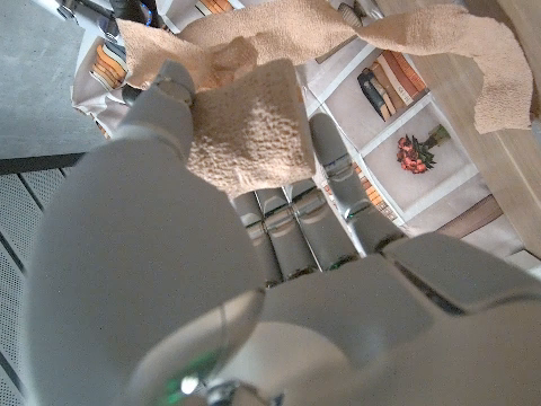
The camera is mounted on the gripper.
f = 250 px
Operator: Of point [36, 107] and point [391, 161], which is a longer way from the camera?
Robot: Point [36, 107], it's more distant.
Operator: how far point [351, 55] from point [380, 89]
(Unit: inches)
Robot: About 4 in.
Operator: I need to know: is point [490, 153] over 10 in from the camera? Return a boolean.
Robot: True
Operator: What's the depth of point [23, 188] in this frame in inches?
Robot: It's about 47 in away.
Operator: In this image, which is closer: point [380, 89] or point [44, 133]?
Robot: It looks like point [380, 89] is nearer.
